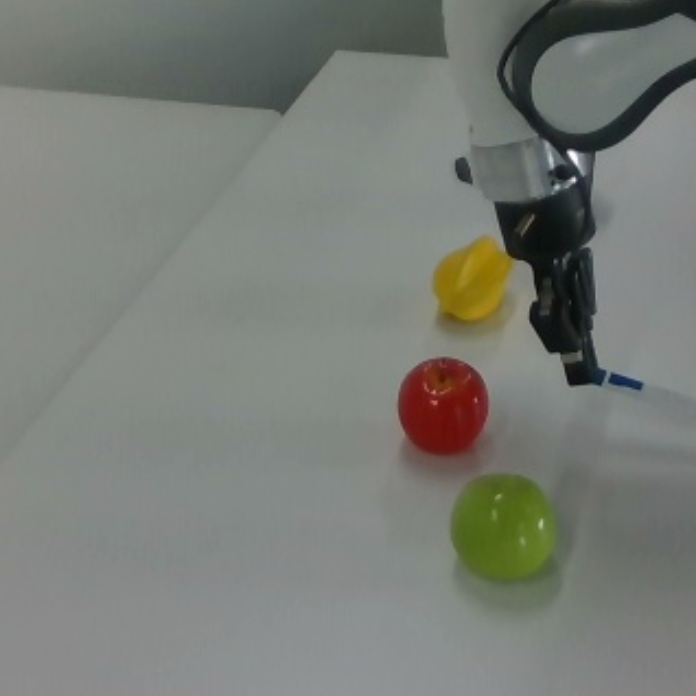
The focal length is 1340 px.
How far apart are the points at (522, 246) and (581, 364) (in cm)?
12.0
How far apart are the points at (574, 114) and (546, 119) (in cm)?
2.2
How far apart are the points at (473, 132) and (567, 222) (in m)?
0.103
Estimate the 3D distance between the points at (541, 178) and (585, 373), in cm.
18.5
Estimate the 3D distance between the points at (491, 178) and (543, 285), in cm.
9.8
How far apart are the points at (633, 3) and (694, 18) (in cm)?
4.3
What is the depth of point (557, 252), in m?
1.063
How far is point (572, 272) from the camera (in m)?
1.087
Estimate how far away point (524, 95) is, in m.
0.924
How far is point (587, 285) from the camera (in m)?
1.118
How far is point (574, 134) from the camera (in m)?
0.915
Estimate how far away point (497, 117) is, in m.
1.021
